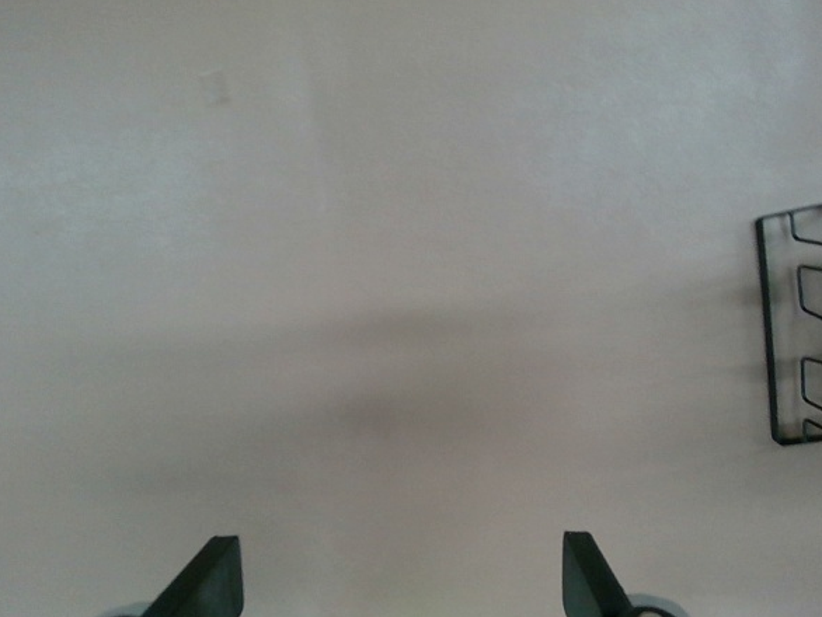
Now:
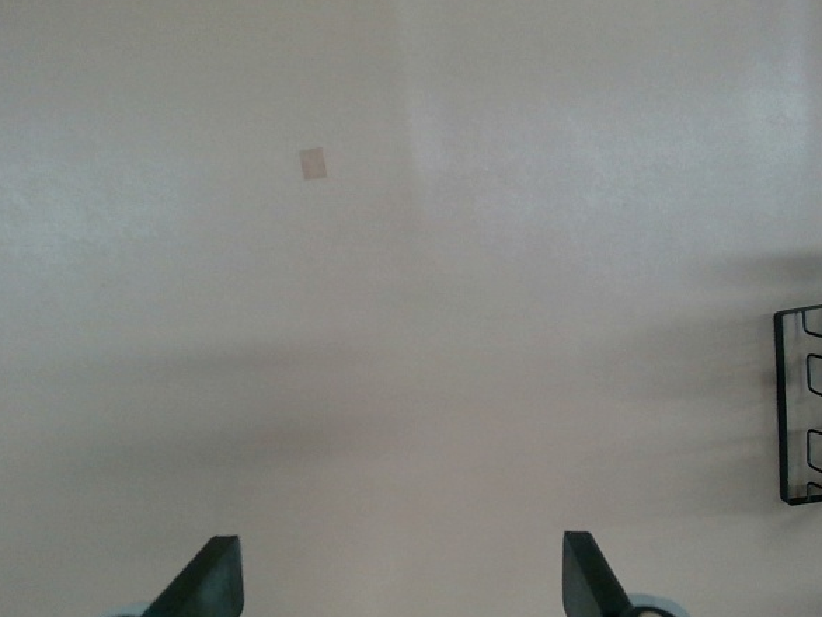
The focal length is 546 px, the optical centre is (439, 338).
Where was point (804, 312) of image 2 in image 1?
[792, 214]
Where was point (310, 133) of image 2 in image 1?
[207, 53]
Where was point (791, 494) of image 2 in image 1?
[783, 433]
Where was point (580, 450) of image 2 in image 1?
[528, 386]
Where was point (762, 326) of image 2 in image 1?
[741, 234]
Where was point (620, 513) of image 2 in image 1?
[580, 455]
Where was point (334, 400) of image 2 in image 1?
[265, 338]
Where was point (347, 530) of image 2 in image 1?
[292, 471]
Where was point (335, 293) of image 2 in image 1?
[253, 226]
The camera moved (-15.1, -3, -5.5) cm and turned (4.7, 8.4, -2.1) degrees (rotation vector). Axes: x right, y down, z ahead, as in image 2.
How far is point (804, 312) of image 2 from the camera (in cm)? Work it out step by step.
Match in image 1: (792, 214)
Lens distortion: small
Corrected for the turn = (792, 214) rotated by (-4.7, -8.4, 2.1) degrees = (687, 278)
Shift in x = 687 - 804 = -117 px
Pixels from centre = 687 - 439 = 248 px
Depth = (focal length * move right - pixels from centre * move ahead) / shift = (546 * (-15.1) - 248 * (-5.5)) / (-117) = (-8244.6 - (-1364)) / (-117) = -6880.6 / (-117) = 58.8 cm
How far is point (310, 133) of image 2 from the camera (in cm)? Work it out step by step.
Match in image 1: (207, 53)
Lens distortion: small
Corrected for the turn = (207, 53) rotated by (-4.7, -8.4, 2.1) degrees = (128, 79)
Shift in x = 128 - 310 = -182 px
Pixels from centre = 128 - 439 = -311 px
Depth = (focal length * move right - pixels from centre * move ahead) / shift = (546 * (-15.1) - (-311) * (-5.5)) / (-182) = (-8244.6 - 1710.5) / (-182) = -9955.1 / (-182) = 54.7 cm
